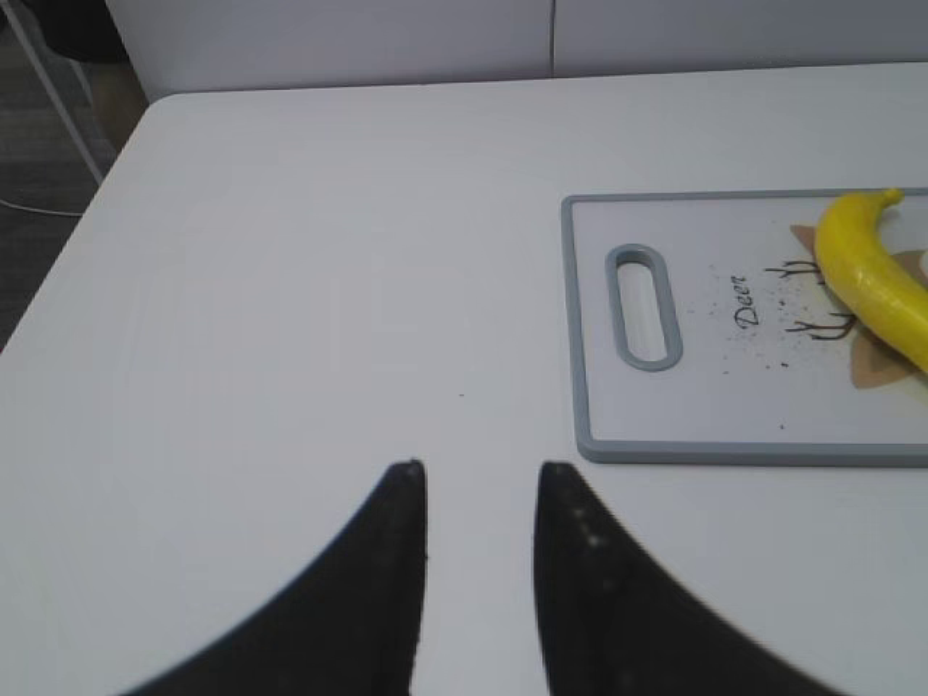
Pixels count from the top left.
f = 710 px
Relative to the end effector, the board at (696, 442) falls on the right.
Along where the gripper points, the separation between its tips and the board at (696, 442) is 24 cm.
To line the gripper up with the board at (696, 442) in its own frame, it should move 12 cm to the right and 12 cm down.
